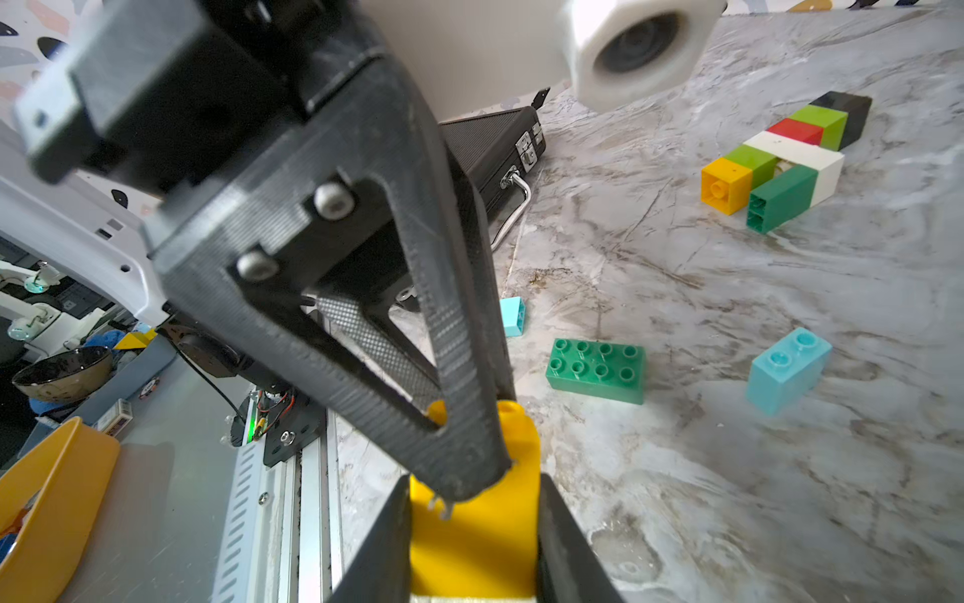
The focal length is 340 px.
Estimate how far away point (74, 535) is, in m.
0.39
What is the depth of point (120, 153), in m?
0.06
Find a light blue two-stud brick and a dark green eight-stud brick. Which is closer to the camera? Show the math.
Light blue two-stud brick: pixel (790, 368), depth ≈ 17.2 cm
Dark green eight-stud brick: pixel (598, 371), depth ≈ 23.6 cm
Comparison: 17.2 < 23.6
Closer: light blue two-stud brick
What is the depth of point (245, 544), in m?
0.30
